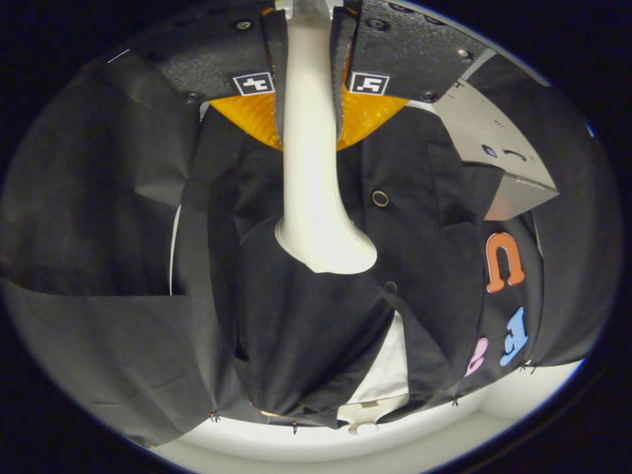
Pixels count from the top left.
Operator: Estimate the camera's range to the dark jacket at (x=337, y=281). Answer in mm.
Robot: 236 millimetres
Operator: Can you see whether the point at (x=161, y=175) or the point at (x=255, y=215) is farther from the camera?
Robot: The point at (x=161, y=175)
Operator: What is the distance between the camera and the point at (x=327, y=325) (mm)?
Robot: 234 millimetres
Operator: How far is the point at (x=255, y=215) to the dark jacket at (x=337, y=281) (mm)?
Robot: 128 millimetres
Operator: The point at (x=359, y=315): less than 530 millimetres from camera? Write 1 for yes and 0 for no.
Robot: 1
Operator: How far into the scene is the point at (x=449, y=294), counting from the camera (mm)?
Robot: 232 millimetres
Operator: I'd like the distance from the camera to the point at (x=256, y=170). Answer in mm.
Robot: 241 millimetres
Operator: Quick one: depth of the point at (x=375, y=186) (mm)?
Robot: 237 millimetres
